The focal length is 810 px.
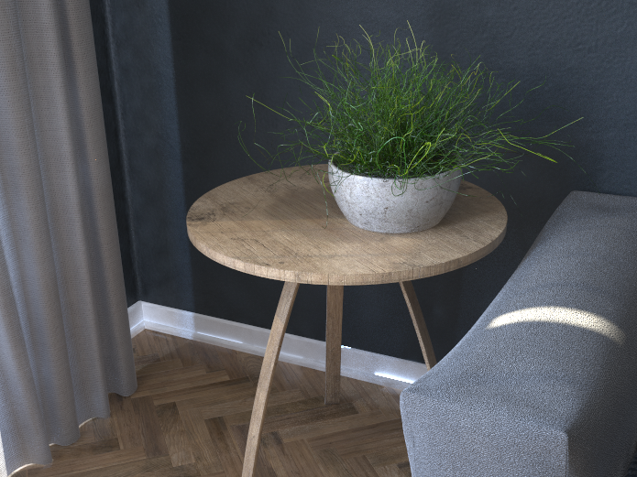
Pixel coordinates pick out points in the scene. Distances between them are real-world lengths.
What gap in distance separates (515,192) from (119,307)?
37.7 inches

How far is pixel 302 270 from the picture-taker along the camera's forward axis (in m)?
1.28

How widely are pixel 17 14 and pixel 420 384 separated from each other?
109 cm

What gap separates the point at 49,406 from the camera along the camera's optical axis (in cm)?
182

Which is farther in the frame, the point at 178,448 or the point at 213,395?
the point at 213,395

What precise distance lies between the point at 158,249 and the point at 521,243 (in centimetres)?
102

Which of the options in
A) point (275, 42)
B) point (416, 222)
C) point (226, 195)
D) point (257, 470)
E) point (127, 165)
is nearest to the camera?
point (416, 222)

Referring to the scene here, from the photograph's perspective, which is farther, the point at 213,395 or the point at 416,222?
the point at 213,395

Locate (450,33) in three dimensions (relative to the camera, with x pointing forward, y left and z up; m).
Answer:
(1.72, -0.27, 0.43)

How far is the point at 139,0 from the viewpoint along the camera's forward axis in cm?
202

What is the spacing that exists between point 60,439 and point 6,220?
1.79 feet

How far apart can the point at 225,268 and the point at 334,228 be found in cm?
81

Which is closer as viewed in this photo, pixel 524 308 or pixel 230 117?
pixel 524 308

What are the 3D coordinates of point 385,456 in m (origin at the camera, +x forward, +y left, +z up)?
(1.81, -0.15, -0.49)

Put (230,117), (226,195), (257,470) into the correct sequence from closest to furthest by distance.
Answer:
(226,195), (257,470), (230,117)

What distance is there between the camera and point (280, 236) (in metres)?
1.41

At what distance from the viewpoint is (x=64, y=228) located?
5.77ft

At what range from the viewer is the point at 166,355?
223cm

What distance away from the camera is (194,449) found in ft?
6.03

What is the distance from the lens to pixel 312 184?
168 cm

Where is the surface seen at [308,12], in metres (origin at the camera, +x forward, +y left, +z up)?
(1.84, 0.02, 0.51)

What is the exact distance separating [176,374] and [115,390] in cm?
17

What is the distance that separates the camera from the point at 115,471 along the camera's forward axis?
5.79 ft
